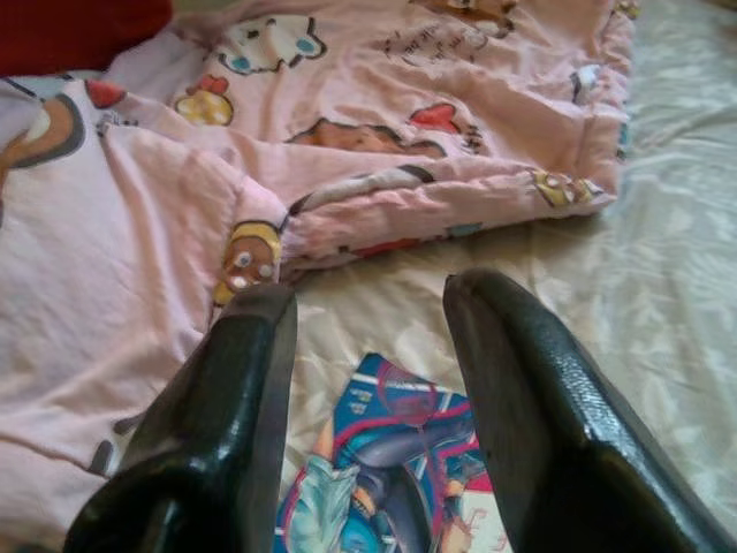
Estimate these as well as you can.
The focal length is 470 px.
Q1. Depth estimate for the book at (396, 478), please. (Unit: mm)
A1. About 313mm from the camera.

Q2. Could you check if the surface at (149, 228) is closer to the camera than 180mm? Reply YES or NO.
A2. NO

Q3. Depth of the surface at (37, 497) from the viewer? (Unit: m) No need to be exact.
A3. Looks like 0.27m.

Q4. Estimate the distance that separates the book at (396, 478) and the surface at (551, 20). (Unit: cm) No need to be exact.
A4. Just about 77cm.

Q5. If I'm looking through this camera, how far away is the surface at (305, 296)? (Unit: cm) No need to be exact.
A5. It's about 41cm away.

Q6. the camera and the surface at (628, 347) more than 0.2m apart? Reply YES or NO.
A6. YES

